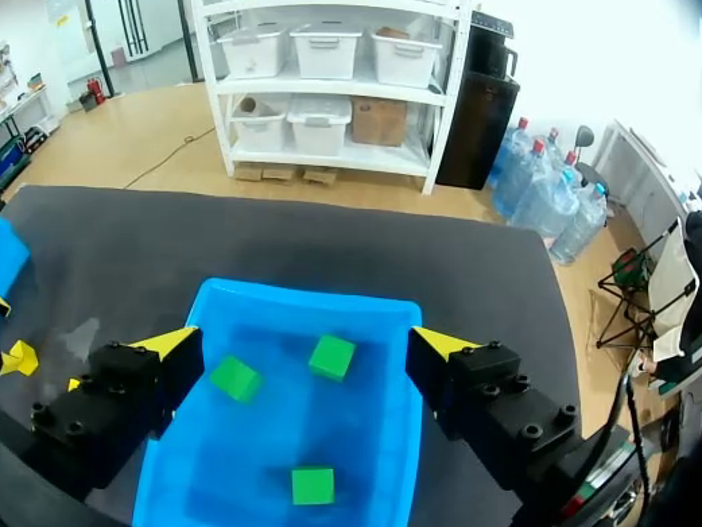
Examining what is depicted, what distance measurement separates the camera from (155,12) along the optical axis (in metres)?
1.587

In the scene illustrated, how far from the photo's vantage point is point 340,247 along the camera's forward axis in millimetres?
325

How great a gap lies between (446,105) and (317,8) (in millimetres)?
881

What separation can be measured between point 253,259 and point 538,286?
356mm

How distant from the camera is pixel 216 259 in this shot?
0.301 meters

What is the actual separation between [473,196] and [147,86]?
3.764 m

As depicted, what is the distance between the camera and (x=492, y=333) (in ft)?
0.903

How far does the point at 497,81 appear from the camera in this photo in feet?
3.251

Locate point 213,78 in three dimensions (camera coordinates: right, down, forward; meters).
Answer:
(-0.617, -0.846, 0.996)

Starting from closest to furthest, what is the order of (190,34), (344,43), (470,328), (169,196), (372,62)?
(470,328) → (169,196) → (344,43) → (372,62) → (190,34)

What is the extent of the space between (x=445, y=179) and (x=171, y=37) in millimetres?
3195

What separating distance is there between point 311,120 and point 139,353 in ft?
4.331

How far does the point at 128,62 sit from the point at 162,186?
2.564 metres

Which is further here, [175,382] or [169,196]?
[169,196]

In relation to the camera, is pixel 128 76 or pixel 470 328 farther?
pixel 128 76

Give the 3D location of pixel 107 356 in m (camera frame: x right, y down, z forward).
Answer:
(-0.071, 0.031, 0.059)

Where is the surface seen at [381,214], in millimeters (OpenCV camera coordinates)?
(40, -61, 358)

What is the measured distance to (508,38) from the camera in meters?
0.987

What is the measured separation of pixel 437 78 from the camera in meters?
1.114

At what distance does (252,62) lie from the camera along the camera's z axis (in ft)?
3.205

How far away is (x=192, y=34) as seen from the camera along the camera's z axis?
192.8 centimetres

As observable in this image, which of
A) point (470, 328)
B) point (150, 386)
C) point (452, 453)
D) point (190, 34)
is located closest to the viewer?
point (150, 386)

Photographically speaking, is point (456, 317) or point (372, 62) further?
point (372, 62)
